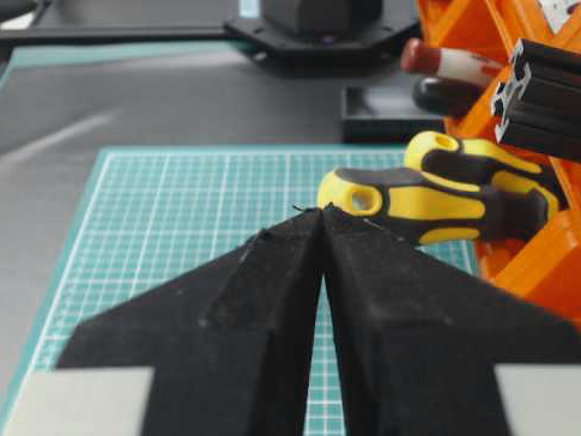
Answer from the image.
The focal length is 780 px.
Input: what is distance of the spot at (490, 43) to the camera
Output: 465 millimeters
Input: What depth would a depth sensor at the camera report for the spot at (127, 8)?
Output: 783 millimeters
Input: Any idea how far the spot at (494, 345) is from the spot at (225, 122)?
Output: 565 millimeters
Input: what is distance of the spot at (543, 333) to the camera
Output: 64 millimeters
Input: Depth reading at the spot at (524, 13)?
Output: 373 millimeters
